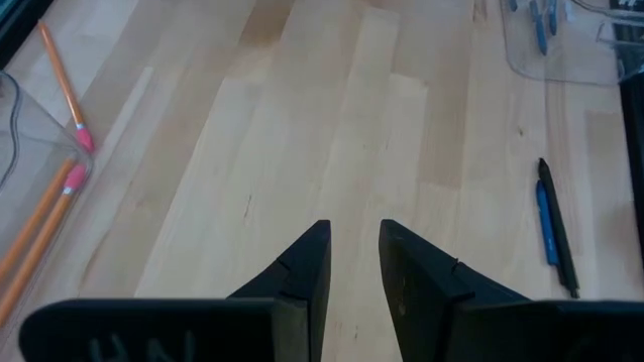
**Question:** How far is point (216, 189) from point (341, 33)?
a) 249 millimetres
b) 166 millimetres
**Answer:** a) 249 millimetres

**Question:** Tell me the distance from the viewpoint to point (555, 285).
a) 679 millimetres
b) 310 millimetres
**Answer:** b) 310 millimetres

**Question:** Can you tell how far point (501, 211) is from the camera?
a) 335 millimetres
b) 536 millimetres
c) 210 millimetres
d) 858 millimetres
**Answer:** a) 335 millimetres

